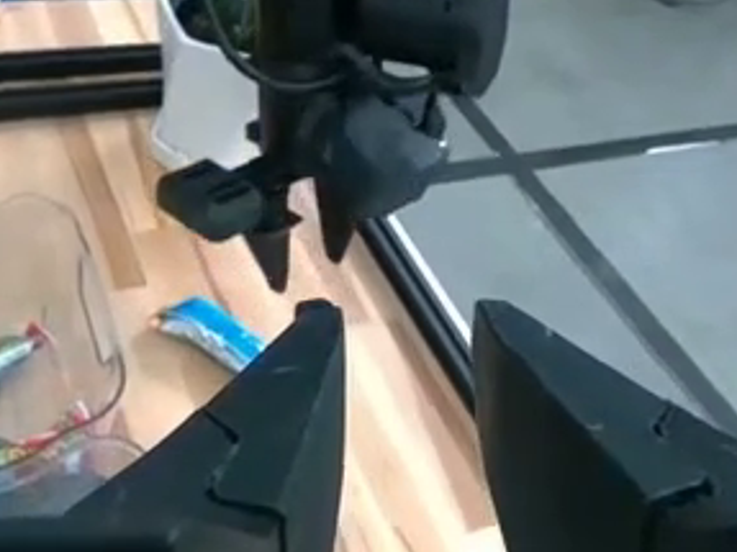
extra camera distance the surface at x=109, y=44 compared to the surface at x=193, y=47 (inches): 6.6
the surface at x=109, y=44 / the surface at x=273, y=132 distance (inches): 15.2
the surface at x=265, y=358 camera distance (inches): 3.4
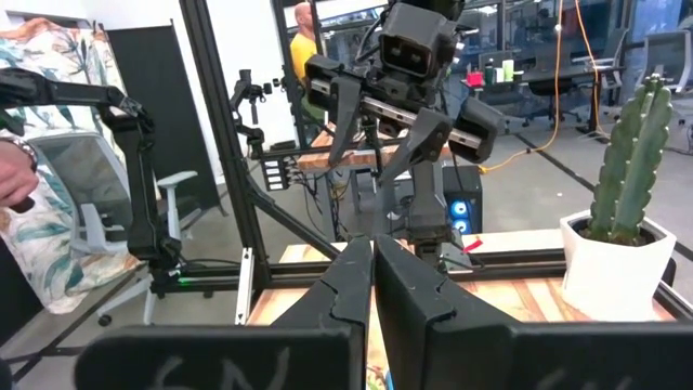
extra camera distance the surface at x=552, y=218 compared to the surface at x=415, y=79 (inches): 86.2
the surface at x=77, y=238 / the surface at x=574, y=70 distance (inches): 189.2
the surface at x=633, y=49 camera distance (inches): 165.6
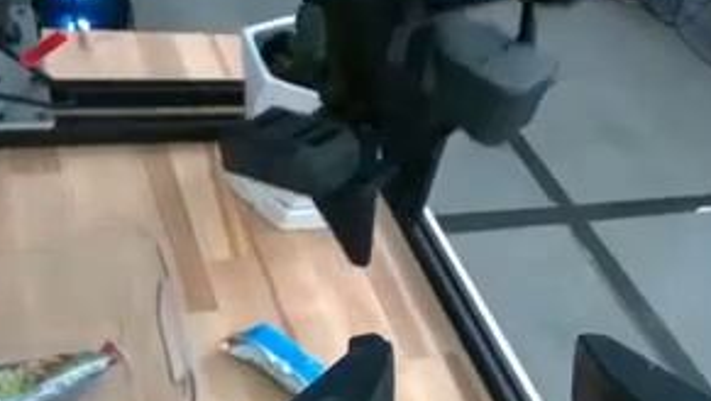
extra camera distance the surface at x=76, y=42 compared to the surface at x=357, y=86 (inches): 17.8
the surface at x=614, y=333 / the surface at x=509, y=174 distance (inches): 23.6
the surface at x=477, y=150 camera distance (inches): 93.8
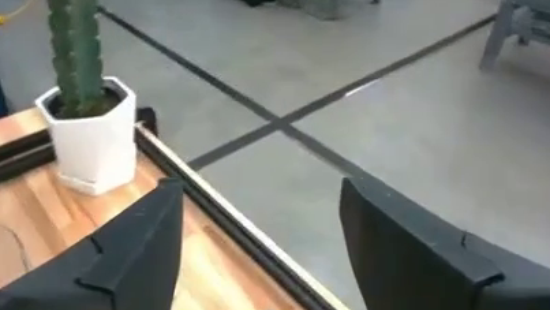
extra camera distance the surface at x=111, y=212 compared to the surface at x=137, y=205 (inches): 22.2
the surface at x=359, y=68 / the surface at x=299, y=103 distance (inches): 23.0
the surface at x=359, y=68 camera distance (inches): 112.0
